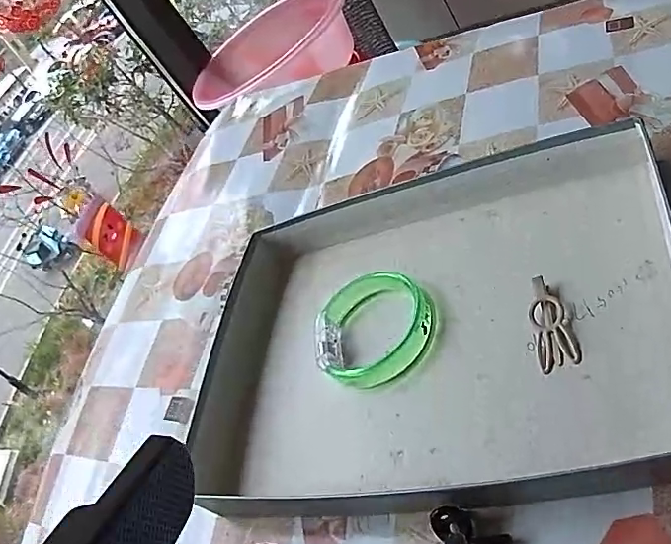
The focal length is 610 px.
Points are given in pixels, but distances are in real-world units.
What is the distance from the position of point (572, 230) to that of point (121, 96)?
3.791 ft

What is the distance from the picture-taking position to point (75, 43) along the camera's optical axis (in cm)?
114.5

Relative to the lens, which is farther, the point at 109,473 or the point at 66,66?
the point at 66,66

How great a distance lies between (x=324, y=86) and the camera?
64.5 cm

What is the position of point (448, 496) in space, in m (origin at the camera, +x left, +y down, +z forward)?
(-0.047, 0.100, 0.254)

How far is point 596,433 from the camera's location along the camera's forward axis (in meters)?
0.256

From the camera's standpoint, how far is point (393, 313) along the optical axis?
0.376m

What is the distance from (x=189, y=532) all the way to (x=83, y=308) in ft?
2.845

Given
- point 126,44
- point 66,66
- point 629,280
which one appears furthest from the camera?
point 126,44

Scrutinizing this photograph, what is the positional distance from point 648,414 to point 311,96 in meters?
0.500

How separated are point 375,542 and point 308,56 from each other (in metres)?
0.969

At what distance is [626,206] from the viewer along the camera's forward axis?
0.327 m

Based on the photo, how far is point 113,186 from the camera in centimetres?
121.2

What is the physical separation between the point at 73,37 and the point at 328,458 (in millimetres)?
1149

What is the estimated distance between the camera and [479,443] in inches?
11.34

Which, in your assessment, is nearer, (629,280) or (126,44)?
(629,280)

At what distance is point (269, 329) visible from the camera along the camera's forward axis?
436 mm

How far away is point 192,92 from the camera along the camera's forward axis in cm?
138.3

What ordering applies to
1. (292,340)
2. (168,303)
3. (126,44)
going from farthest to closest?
1. (126,44)
2. (168,303)
3. (292,340)

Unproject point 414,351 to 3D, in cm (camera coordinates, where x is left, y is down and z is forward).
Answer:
(-4.4, 4.5, 34.1)

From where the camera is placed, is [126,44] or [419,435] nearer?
[419,435]

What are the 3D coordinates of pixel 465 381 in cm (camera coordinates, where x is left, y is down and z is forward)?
(-6.9, 5.9, 31.5)

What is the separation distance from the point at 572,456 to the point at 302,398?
6.90 inches
